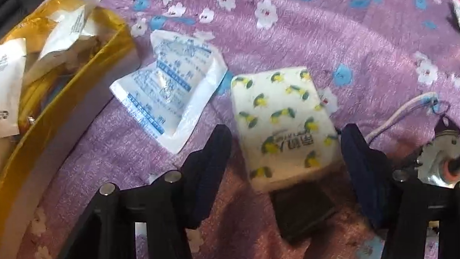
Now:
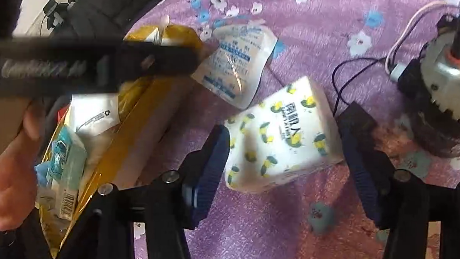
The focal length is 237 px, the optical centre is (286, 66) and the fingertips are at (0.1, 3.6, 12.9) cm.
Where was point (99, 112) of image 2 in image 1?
out of view
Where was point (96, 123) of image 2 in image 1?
out of view
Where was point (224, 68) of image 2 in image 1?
[157, 95]
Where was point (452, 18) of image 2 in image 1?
[448, 121]
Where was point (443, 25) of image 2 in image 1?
[440, 129]
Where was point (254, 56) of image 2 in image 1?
[195, 86]
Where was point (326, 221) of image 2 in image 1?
out of view
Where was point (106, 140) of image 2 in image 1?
[5, 151]
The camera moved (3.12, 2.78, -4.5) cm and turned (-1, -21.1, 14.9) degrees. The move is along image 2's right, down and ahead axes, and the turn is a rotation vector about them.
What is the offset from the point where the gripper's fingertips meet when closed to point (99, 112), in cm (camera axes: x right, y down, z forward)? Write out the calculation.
Match in image 1: out of view, so can't triangulate
Estimated depth ≈ 16.7 cm
Right of the camera ≈ -17.5 cm
Down from the camera ≈ 4.3 cm
Offset = (right, down, depth) - fingertips = (-17.5, 4.3, 16.7) - (0.1, 3.6, 12.9) = (-17.6, 0.7, 3.8) cm
Between the fingers? no
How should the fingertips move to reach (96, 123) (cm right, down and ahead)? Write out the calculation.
Match in image 1: out of view, so can't triangulate
Estimated depth ≈ 16.1 cm
Right of the camera ≈ -17.6 cm
Down from the camera ≈ 5.3 cm
Offset = (right, down, depth) - fingertips = (-17.6, 5.3, 16.1) - (0.1, 3.6, 12.9) = (-17.7, 1.7, 3.2) cm
Between the fingers? no
